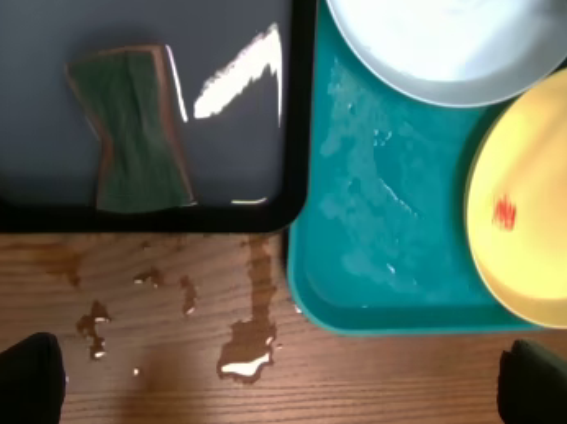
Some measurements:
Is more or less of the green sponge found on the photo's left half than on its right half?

more

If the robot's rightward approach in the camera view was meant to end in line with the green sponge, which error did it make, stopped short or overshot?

overshot

